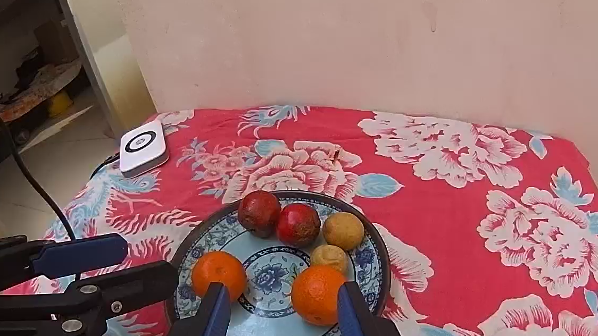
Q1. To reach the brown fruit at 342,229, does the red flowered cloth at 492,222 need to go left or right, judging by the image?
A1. Left.

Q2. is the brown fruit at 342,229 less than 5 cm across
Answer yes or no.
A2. Yes.

